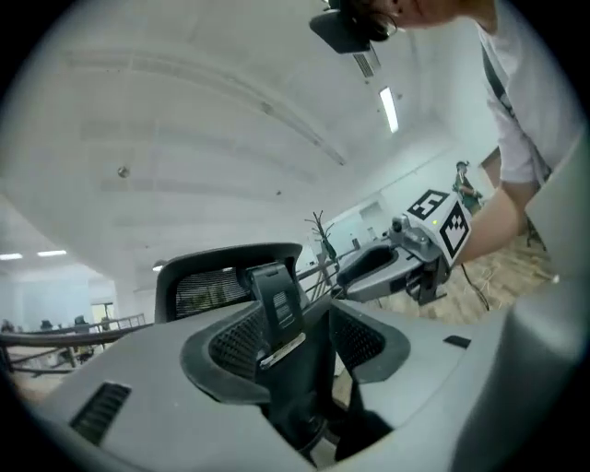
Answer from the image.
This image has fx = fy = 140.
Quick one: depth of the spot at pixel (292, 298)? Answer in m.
0.256 m, roughly.
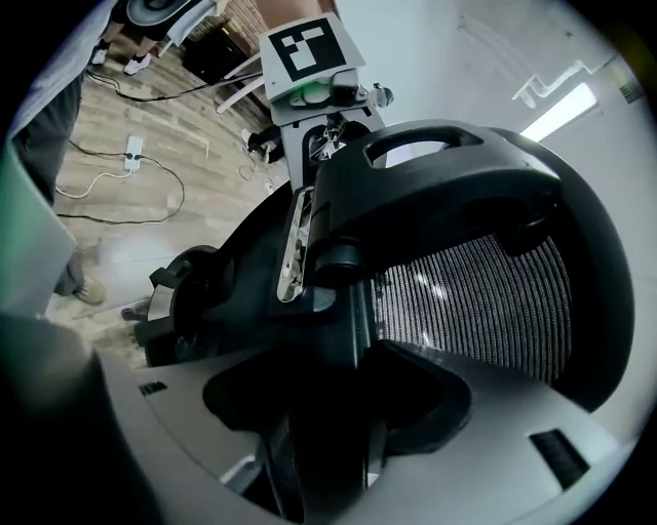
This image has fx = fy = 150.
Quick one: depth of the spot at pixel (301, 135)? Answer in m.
0.121 m, roughly.
